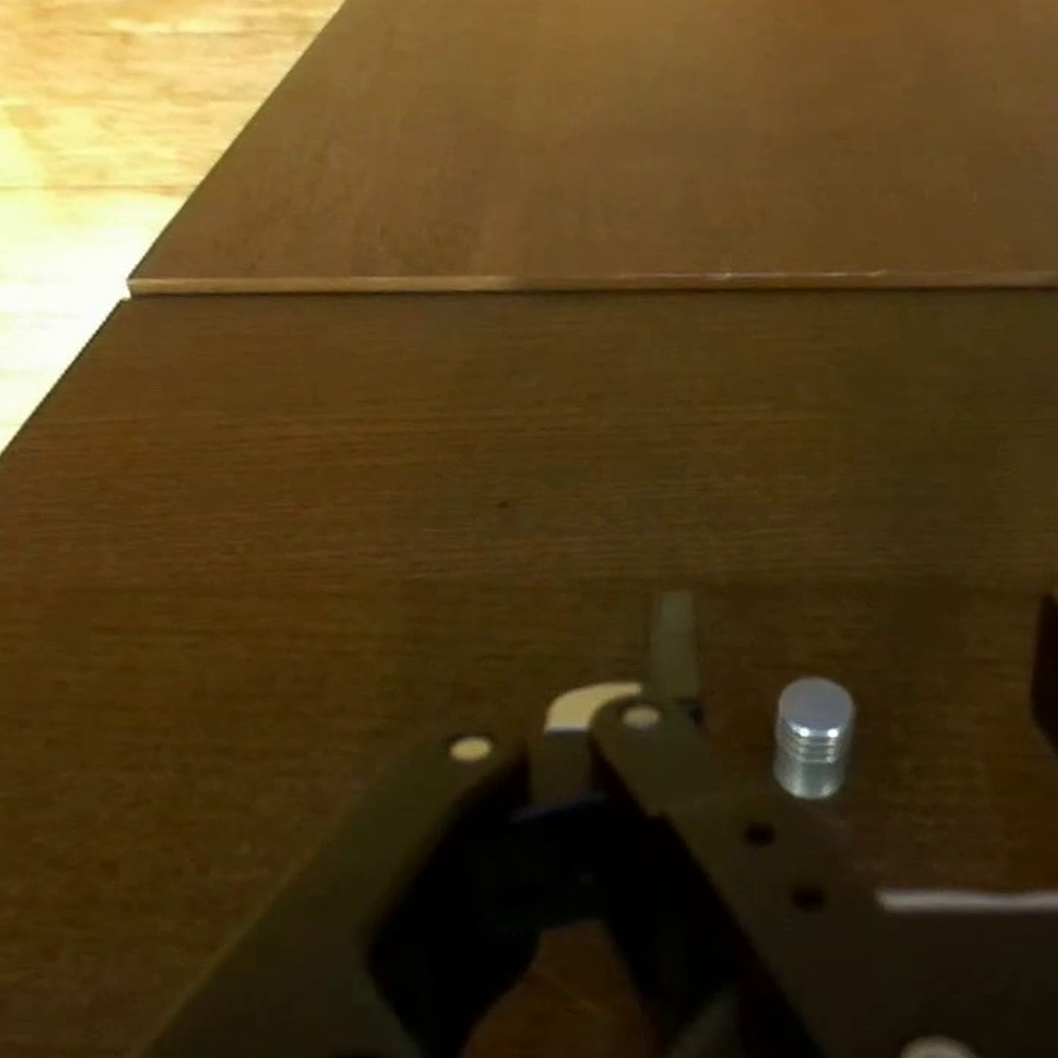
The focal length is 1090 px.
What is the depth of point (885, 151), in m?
0.371
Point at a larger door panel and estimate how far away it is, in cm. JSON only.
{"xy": [900, 136], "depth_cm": 38.3}
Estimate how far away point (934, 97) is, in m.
0.412
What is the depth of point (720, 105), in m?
0.407
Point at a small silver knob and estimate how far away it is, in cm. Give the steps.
Position in the image: (815, 736)
Endpoints: (774, 734), (850, 742)
Apparent size = √((850 − 774)² + (742 − 734)²) = 76 px
Actual size ≈ 1.1 cm
Depth = focal length × actual size / apparent size = 1090 × 1.1 / 76 = 15.8 cm
